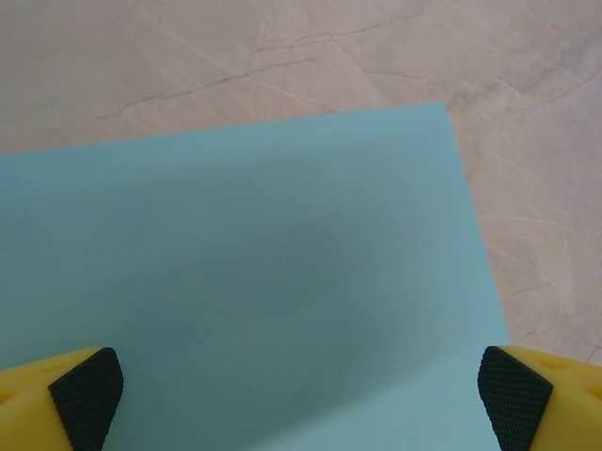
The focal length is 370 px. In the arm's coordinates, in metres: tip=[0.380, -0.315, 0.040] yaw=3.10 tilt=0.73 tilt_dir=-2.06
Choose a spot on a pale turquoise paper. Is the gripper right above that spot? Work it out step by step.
Pale turquoise paper: at (283, 277)
Spot straight below the gripper: (275, 355)
Offset right in the picture: about 0.002 m
Offset up in the picture: about 0.023 m
Picture right, in the arm's axes = (cos(yaw), sin(yaw)) = (cos(3.10), sin(3.10)) = (-0.999, 0.042)
Picture up, in the arm's axes = (-sin(yaw), cos(yaw)) = (-0.042, -0.999)
Move = offset right * picture right + offset up * picture up = 0.002 * (-0.999, 0.042) + 0.023 * (-0.042, -0.999) = (-0.003, -0.023) m
Target = tip + move = (0.380, -0.315) + (-0.003, -0.023) = (0.377, -0.338) m
Length of the move = sqrt((-0.003)^2 + (-0.023)^2) = 0.023 m
Lined up (within 0.02 m)? 0.023 >= 0.02, so no
